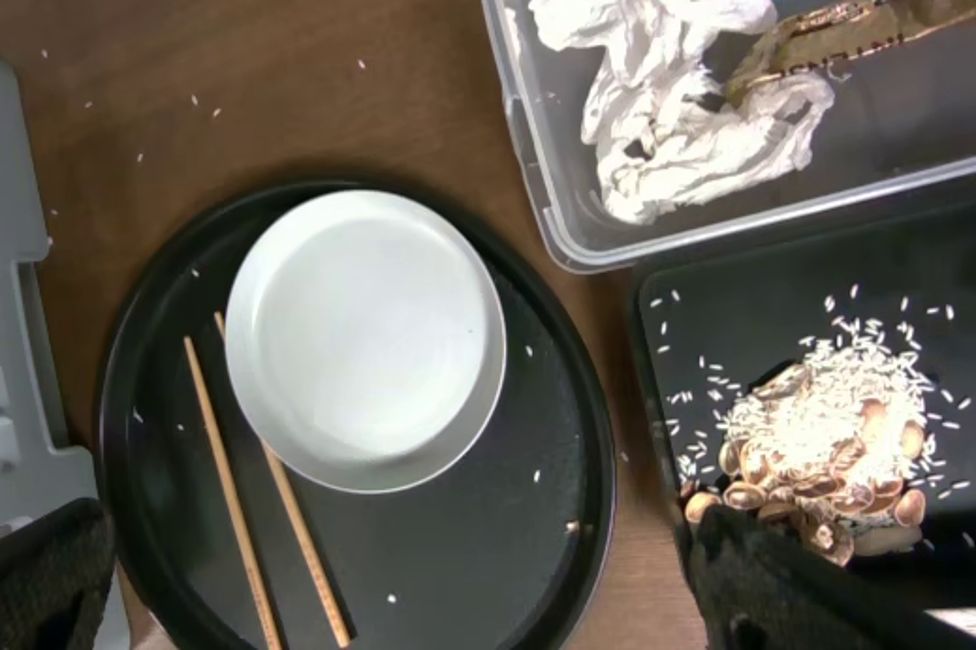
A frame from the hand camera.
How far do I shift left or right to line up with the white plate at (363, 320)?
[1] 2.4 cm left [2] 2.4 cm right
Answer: 1
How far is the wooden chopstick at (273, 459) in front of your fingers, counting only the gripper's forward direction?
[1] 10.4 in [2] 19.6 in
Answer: 1
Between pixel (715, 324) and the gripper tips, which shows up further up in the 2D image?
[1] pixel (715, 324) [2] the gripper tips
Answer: 1
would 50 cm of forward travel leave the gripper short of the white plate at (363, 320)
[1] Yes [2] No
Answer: 2
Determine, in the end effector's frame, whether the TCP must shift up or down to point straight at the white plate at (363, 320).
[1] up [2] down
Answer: 2
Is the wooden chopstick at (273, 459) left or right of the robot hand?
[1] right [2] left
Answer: 2
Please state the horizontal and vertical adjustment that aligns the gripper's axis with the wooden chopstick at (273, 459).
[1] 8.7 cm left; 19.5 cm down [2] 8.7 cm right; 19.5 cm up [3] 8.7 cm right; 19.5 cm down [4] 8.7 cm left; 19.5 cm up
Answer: 1
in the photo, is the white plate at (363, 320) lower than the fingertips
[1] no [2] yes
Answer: 1
